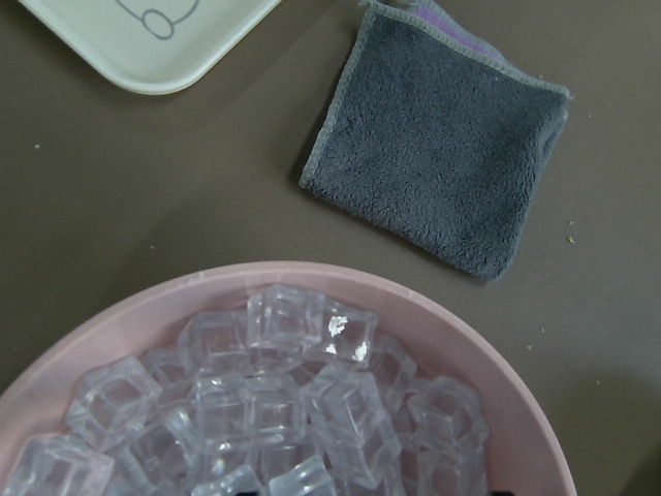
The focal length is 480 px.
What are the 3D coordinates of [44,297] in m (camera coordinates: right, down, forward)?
(-0.137, 0.024, 0.228)

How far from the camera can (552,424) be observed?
0.862 feet

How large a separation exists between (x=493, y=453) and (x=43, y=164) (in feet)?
0.793

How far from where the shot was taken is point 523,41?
0.291 m

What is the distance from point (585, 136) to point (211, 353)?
25.1 centimetres

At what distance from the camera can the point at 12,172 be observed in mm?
233

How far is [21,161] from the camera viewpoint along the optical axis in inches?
9.21

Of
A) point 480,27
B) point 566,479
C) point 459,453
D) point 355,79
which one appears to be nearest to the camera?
point 566,479

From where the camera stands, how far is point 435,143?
0.856ft

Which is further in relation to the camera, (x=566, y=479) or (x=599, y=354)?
(x=599, y=354)

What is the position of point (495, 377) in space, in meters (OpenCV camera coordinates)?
(0.056, 0.045, 0.163)

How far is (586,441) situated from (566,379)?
35 mm

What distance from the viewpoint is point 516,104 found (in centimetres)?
27.2

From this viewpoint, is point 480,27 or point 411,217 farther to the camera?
point 480,27

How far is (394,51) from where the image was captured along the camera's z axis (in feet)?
0.863

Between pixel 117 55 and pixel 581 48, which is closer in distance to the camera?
pixel 117 55

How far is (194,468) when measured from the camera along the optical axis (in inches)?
6.78

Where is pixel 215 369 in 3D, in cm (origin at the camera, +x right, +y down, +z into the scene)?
(-4.4, 4.6, 17.9)

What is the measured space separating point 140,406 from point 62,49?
0.616 feet

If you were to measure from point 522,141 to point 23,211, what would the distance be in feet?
0.851

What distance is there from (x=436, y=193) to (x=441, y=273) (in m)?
0.044

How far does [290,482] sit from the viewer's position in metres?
0.168

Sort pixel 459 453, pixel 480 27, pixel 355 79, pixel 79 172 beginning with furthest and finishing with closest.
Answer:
pixel 480 27 > pixel 355 79 > pixel 79 172 > pixel 459 453
